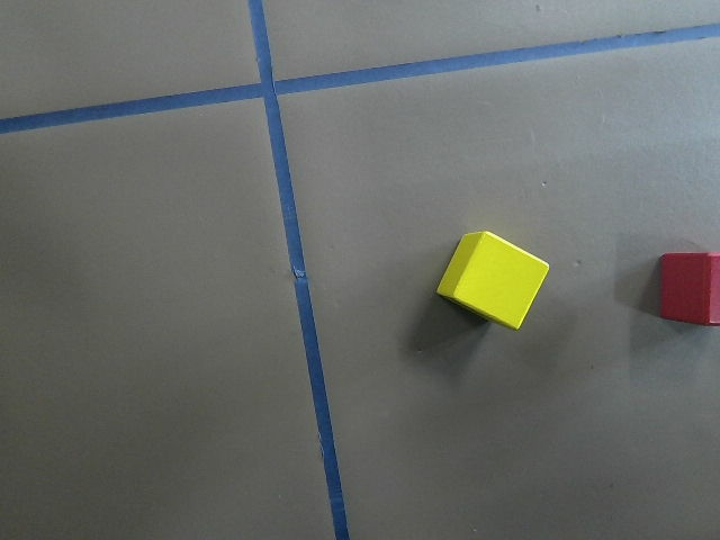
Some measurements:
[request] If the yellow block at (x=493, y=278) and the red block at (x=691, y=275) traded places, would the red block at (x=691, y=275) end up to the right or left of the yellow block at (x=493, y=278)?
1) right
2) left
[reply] 2
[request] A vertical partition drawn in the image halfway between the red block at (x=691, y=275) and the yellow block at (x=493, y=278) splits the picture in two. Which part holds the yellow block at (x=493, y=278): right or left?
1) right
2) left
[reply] 2
